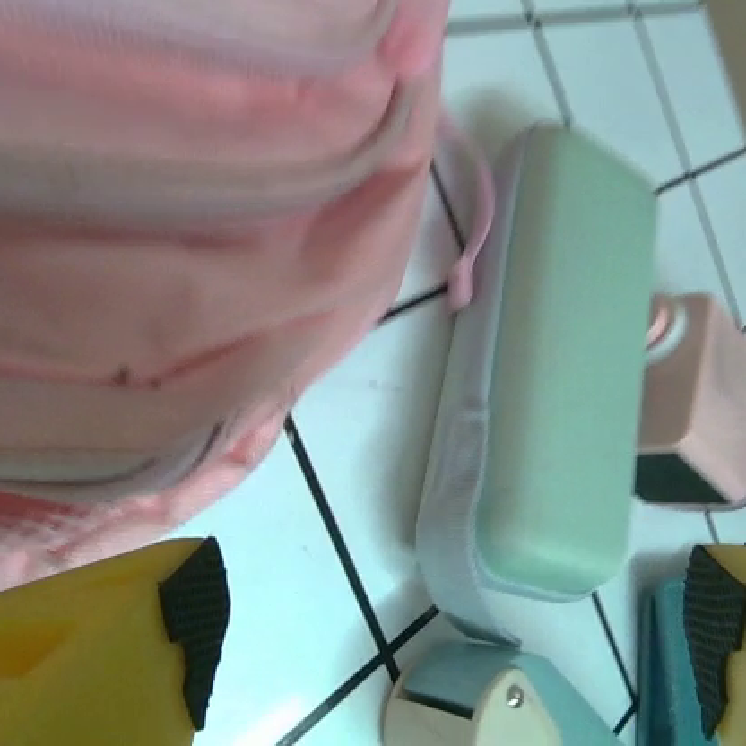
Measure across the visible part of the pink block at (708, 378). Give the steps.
True size ≈ 9.1 cm
Endpoints: (697, 510), (715, 297)
Size in pixels = √((715 − 697)² + (510 − 297)²) = 214 px
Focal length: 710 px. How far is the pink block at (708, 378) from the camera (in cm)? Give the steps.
Distance from the camera = focal length × true size / size in pixels = 710 × 9.1 / 214 = 30.2 cm
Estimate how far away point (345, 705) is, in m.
0.22
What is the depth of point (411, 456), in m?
0.25
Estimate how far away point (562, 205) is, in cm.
26.2
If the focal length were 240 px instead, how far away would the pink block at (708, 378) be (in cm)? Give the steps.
Distance from the camera = focal length × true size / size in pixels = 240 × 9.1 / 214 = 10.2 cm
